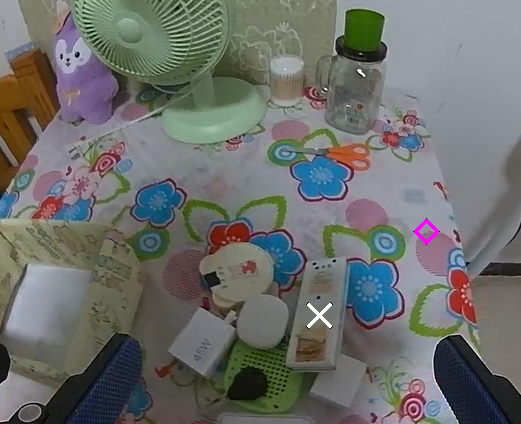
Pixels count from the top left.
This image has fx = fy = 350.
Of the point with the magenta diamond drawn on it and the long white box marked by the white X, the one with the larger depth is the point with the magenta diamond drawn on it.
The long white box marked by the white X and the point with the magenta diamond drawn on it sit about 192 mm from each other.
